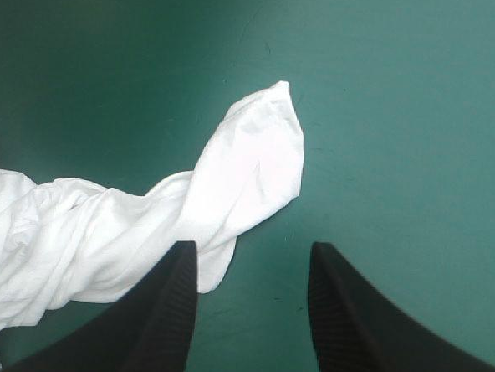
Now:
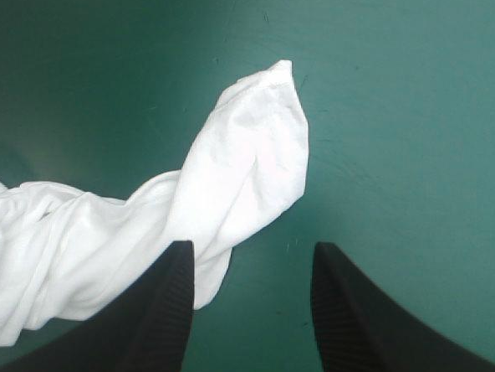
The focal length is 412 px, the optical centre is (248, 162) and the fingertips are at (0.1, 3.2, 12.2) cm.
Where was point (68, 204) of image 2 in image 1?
[94, 197]
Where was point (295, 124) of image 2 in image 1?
[292, 133]
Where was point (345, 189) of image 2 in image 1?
[335, 190]
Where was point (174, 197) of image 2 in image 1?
[187, 192]
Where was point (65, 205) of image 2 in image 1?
[92, 198]
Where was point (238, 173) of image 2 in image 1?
[243, 173]
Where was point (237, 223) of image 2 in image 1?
[241, 214]
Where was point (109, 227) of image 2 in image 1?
[131, 216]
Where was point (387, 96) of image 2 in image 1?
[370, 114]
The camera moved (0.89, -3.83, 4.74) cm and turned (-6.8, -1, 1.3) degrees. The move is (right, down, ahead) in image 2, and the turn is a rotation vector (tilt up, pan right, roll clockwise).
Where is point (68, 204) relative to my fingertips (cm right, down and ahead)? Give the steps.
In image 1: (94, 197)
Lens distortion: small
With the camera's turn undone = (94, 197) rotated by (6.8, 1, -1.3) degrees = (103, 151)
Shift in y = 151 - 204 = -53 px
Pixels from centre = 151 - 162 = -11 px
Depth = (focal length * move down - pixels from centre * move ahead) / shift = (412 * (-3.83) - (-11) * 4.74) / (-53) = (-1577.96 - (-52.14)) / (-53) = -1525.82 / (-53) = 28.8 cm
Right of the camera = (x - centre x) * depth / focal length = (68 - 248) * 28.8 / 412 = -12.6 cm
Down from the camera = (y - centre y) * depth / focal length = (204 - 162) * 28.8 / 412 = 2.9 cm
Offset = (right, down, depth) - fingertips = (-12.6, 2.9, 28.8) - (0.1, 3.2, 12.2) = (-12.7, -0.3, 16.6) cm
If I closed now, would that point be between the fingertips? no
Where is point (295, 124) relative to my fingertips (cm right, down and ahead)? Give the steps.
In image 1: (292, 133)
Lens distortion: small
With the camera's turn undone = (292, 133) rotated by (6.8, 1, -1.3) degrees = (299, 82)
Shift in y = 82 - 124 = -42 px
Pixels from centre = 82 - 162 = -80 px
Depth = (focal length * move down - pixels from centre * move ahead) / shift = (412 * (-3.83) - (-80) * 4.74) / (-42) = (-1577.96 - (-379.2)) / (-42) = -1198.76 / (-42) = 28.5 cm
Right of the camera = (x - centre x) * depth / focal length = (295 - 248) * 28.5 / 412 = 3.3 cm
Down from the camera = (y - centre y) * depth / focal length = (124 - 162) * 28.5 / 412 = -2.6 cm
Offset = (right, down, depth) - fingertips = (3.3, -2.6, 28.5) - (0.1, 3.2, 12.2) = (3.2, -5.8, 16.3) cm
If I closed now, would that point be between the fingertips? no
